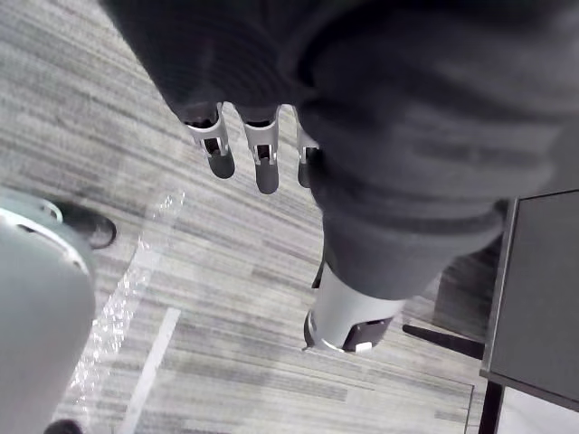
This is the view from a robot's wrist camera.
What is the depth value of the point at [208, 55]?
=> 5.6 cm
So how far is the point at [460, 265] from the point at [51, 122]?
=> 102.5 cm
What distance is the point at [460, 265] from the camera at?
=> 84.3 cm
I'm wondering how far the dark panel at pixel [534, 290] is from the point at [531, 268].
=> 4.0 cm
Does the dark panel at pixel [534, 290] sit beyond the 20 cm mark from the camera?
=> yes
